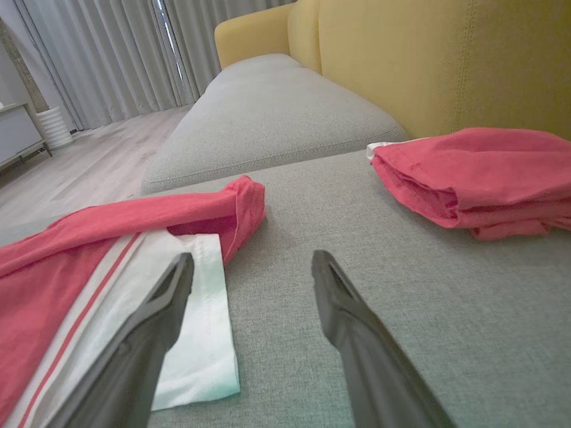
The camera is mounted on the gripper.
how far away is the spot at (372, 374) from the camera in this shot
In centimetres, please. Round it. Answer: 7 centimetres
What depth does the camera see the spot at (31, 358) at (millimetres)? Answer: 148 millimetres
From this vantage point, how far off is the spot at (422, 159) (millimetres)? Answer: 251 millimetres
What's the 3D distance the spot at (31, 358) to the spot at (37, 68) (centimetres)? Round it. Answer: 419 centimetres
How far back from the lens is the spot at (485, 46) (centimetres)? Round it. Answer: 47 centimetres
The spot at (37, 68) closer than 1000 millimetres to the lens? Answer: No
